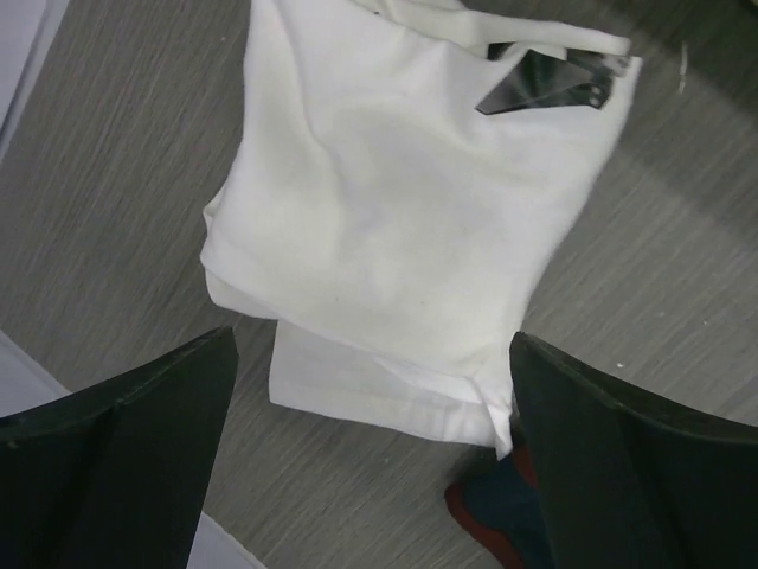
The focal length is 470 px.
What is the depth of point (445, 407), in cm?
28.0
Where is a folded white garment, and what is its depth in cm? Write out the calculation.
Location: (403, 202)
Endpoints: (232, 168), (557, 246)
Size in the image = sqrt((557 - 232)^2 + (246 - 168)^2) = 334 px
Physical size ≈ 16.8 cm
Distance from the camera = focal length * physical size / size in the image = 470 * 16.8 / 334 = 23.6 cm
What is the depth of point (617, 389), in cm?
9.6
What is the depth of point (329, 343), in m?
0.30
